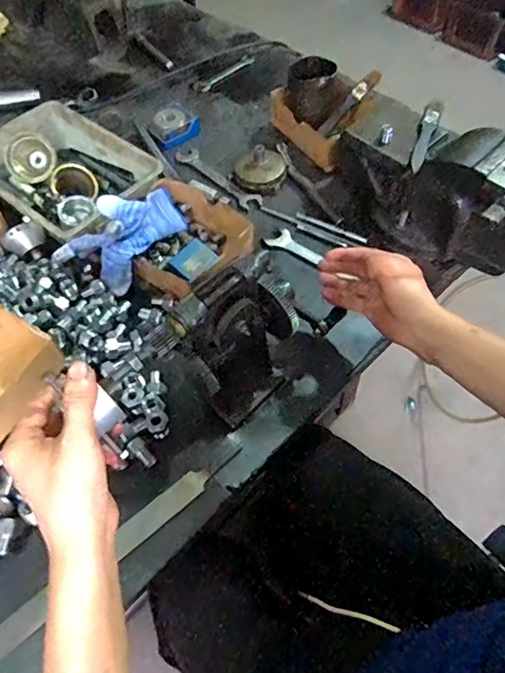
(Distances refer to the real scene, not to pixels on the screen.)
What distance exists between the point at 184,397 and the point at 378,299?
0.227m

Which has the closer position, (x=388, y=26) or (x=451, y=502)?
(x=451, y=502)

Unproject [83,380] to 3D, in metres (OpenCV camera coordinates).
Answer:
(-0.119, 0.030, 0.364)

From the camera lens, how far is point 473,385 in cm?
46.1

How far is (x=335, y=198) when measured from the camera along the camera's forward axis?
0.705 metres

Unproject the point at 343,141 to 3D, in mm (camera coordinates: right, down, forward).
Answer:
(122, -262, 650)

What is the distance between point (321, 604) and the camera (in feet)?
1.823

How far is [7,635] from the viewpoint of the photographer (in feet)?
1.480

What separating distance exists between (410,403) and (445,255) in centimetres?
63.5

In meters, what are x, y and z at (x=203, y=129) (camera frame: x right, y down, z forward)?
(-0.081, -0.341, 0.808)

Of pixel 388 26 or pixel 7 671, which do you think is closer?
pixel 7 671

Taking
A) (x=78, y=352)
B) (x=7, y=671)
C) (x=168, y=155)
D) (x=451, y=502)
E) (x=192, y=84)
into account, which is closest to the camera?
(x=7, y=671)

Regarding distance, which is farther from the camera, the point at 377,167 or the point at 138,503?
the point at 377,167

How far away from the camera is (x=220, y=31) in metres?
1.036

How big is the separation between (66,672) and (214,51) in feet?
3.487

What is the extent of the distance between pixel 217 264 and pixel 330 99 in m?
0.346

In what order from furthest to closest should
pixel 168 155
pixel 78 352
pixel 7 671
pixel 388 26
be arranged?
pixel 388 26, pixel 168 155, pixel 78 352, pixel 7 671

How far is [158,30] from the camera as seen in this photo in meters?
1.006

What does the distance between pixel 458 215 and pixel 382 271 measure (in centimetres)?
20.0

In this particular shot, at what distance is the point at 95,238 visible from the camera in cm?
60.5

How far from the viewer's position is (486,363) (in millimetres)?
450

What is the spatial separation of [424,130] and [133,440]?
1.673ft

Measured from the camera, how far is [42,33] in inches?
36.19
